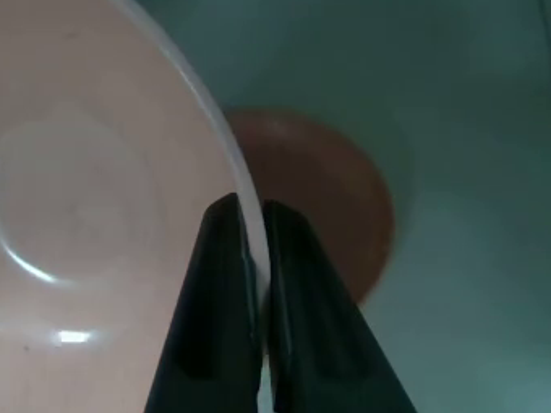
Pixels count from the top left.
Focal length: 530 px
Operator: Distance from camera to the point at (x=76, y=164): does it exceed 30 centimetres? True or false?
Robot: False.
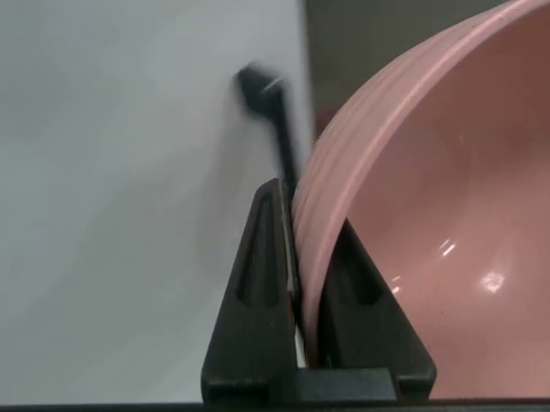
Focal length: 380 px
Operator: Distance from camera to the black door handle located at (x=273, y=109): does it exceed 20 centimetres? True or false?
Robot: False.
